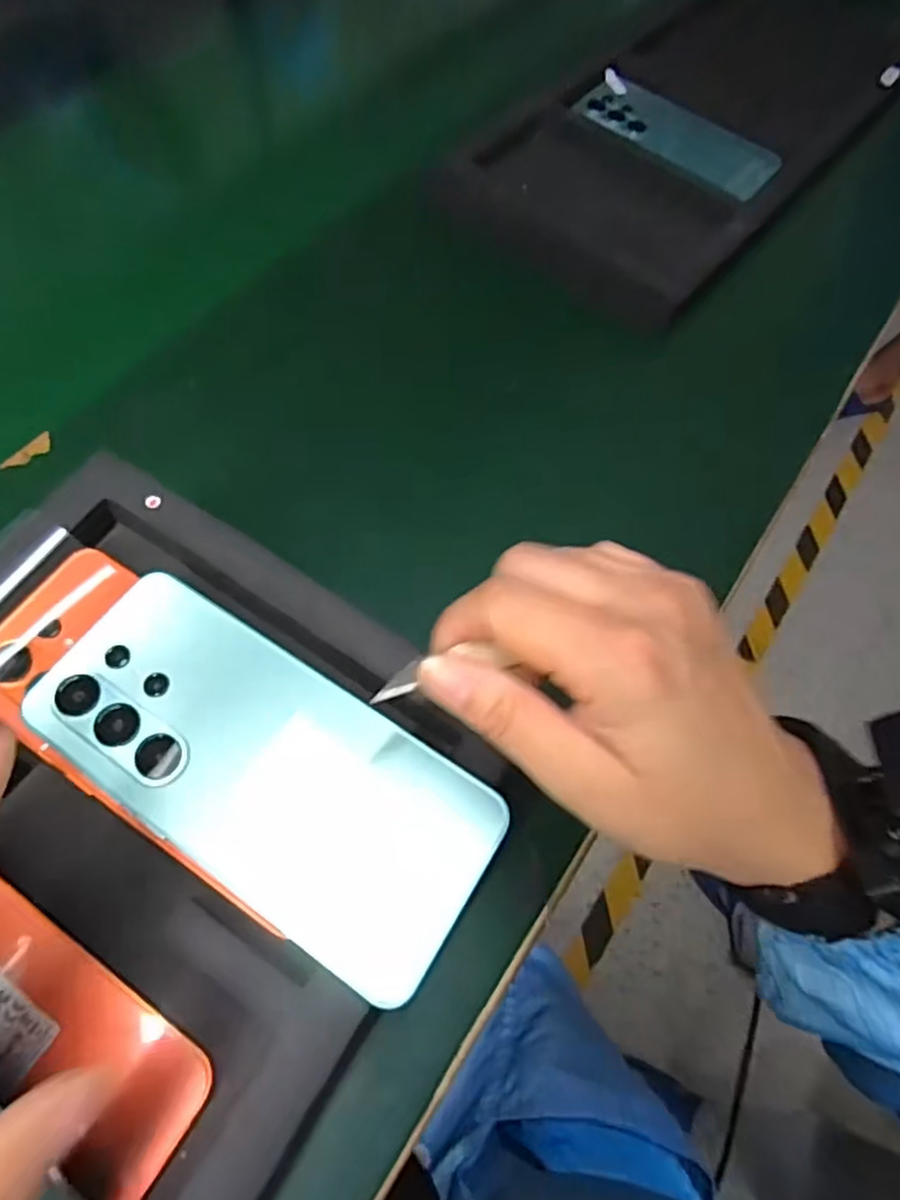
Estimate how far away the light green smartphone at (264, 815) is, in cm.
24.8
